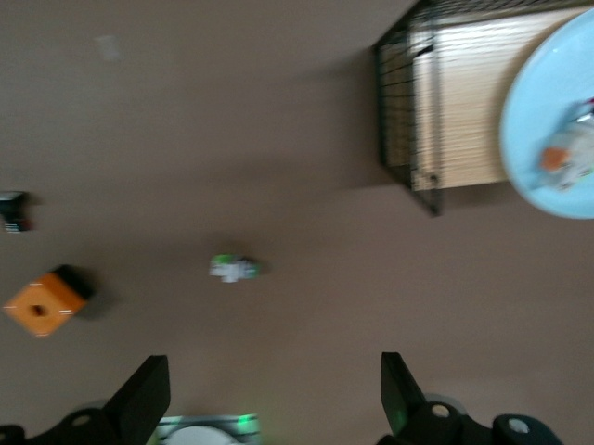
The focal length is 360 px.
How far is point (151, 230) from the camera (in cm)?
56.2
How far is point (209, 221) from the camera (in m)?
0.553
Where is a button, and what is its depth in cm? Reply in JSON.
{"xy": [564, 157], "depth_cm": 32.6}
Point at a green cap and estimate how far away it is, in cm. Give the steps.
Location: (232, 268)
Edges: (235, 254), (235, 282)
Size in pixels = 282 - 254 = 28 px
True size ~ 4.4 cm
Distance from the camera = focal length * true size / size in pixels = 360 * 4.4 / 28 = 56.6 cm
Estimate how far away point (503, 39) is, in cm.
31.0
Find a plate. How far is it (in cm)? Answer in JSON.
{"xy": [543, 139], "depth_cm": 33.5}
